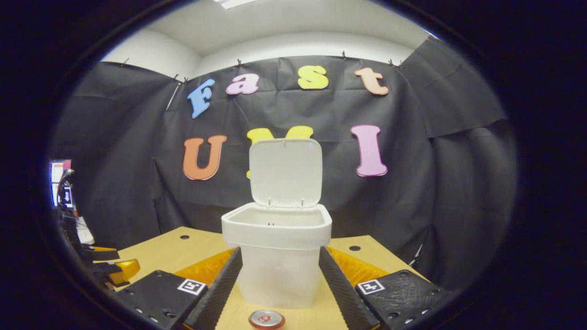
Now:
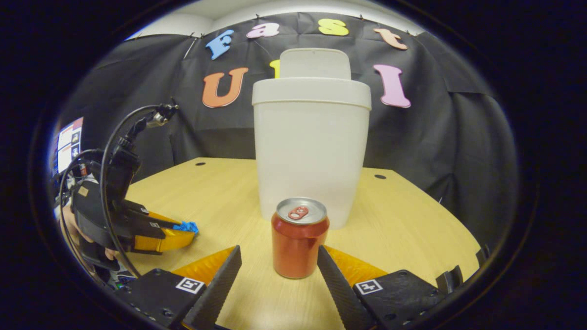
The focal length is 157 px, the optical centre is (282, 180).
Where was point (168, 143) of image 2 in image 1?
[153, 208]
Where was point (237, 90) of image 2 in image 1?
[216, 163]
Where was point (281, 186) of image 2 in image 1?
[257, 295]
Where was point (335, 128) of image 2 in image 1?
[295, 268]
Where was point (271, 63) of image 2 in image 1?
[248, 133]
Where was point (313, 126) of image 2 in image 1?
[277, 267]
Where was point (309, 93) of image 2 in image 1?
[272, 244]
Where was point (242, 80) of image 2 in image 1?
[220, 152]
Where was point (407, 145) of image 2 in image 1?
[384, 210]
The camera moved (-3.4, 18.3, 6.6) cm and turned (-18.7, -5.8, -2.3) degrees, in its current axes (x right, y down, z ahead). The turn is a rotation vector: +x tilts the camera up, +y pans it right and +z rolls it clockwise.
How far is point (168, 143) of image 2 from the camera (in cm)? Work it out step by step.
Same point in image 1: (153, 208)
Lens distortion: too large to triangulate
Depth ≈ 82.2 cm
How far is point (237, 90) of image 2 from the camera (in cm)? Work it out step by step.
Same point in image 1: (216, 163)
Lens distortion: too large to triangulate
Depth ≈ 72.1 cm
